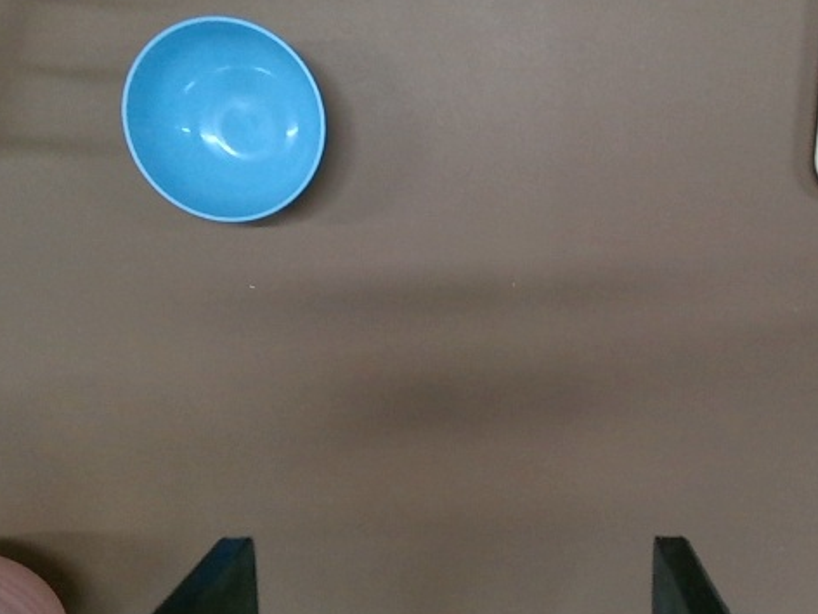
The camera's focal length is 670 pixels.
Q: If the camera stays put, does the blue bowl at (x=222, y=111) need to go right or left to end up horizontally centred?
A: right
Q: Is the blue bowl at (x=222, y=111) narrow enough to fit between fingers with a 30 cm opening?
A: yes
